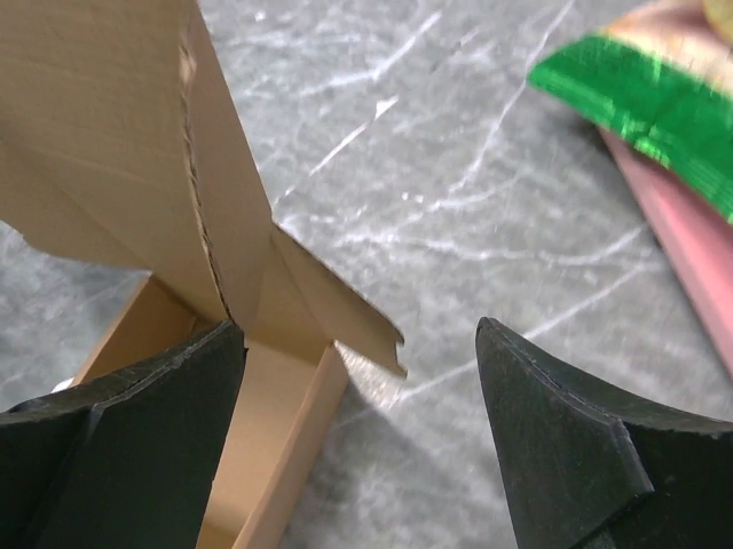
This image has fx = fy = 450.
The camera is separated from pixel column 115, row 445 by 76 millimetres.
From the viewpoint of this photo, pixel column 462, row 349 is 265 millimetres away.
The camera's distance to pixel column 635, row 269 comes out to 277 millimetres.
Relative to the camera, pixel column 448, row 206 sits at a depth of 311 millimetres.
The camera's distance to pixel column 613, row 111 comes out to 267 millimetres.
Relative to the camera, pixel column 593, row 367 sits at a depth of 253 millimetres.
